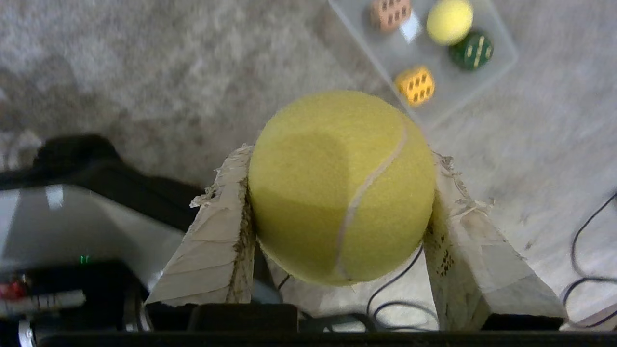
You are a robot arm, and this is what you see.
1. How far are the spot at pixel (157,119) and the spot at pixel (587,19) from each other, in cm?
78.0 cm
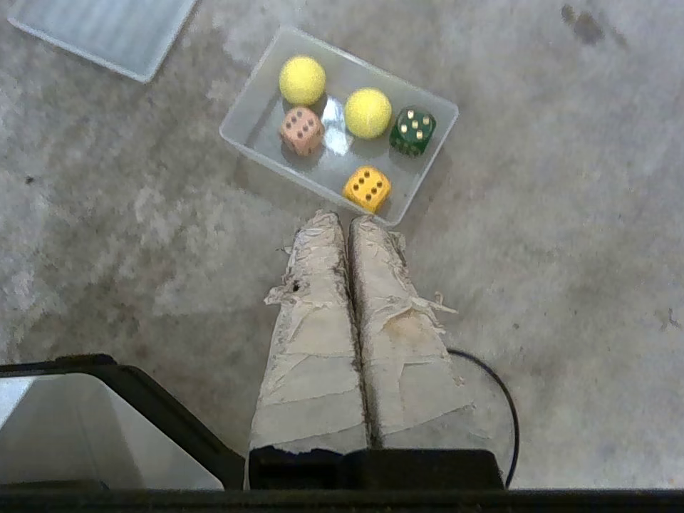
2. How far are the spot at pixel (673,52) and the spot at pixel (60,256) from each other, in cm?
95.6 cm
